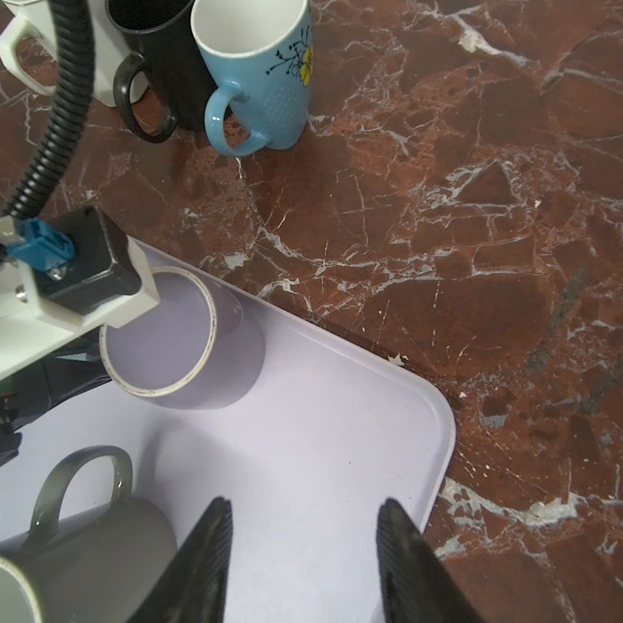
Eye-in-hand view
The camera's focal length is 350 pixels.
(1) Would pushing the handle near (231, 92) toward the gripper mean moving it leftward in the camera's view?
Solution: no
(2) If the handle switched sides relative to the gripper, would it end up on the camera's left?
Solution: no
